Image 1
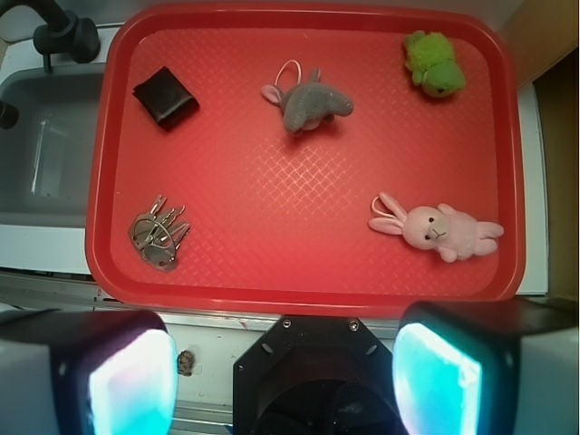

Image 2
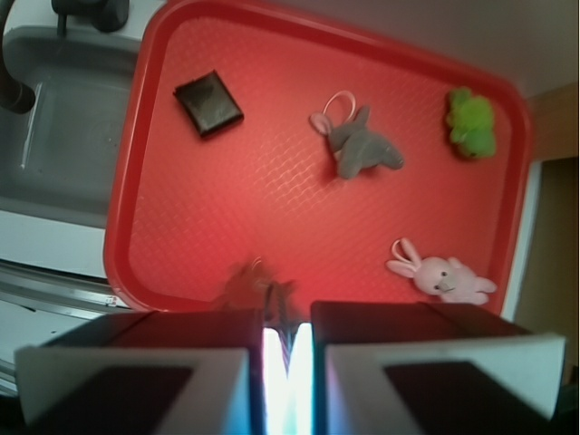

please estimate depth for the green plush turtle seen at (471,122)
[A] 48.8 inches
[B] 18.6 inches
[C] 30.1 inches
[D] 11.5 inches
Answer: [D] 11.5 inches
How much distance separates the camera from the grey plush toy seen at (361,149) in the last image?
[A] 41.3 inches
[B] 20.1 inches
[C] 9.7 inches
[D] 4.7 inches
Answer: [C] 9.7 inches
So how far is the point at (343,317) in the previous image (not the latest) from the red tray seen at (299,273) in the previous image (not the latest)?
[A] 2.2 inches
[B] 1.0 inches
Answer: [A] 2.2 inches
